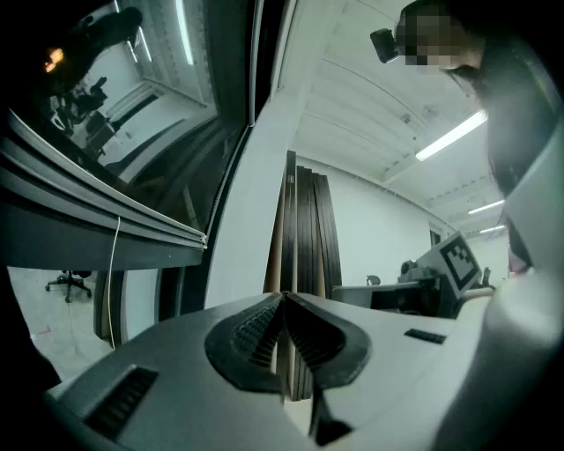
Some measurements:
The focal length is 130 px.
Is the spot at pixel x=334, y=236 or the spot at pixel x=367, y=219 the nearer one? Answer: The spot at pixel x=334, y=236 is the nearer one.
In this image, is the spot at pixel x=317, y=183 over 700 millimetres away from the camera? Answer: yes
What depth would a depth sensor at the camera report for the spot at pixel x=206, y=182? Answer: About 484 millimetres.
How far back from the lens is the spot at pixel x=218, y=245? Answer: 578 millimetres from the camera.
From the camera, how far is the spot at pixel x=379, y=202? Answer: The spot at pixel x=379, y=202 sits about 2226 millimetres away.
What is the depth value of the spot at pixel x=405, y=217? Answer: The camera is 2338 millimetres from the spot at pixel x=405, y=217.
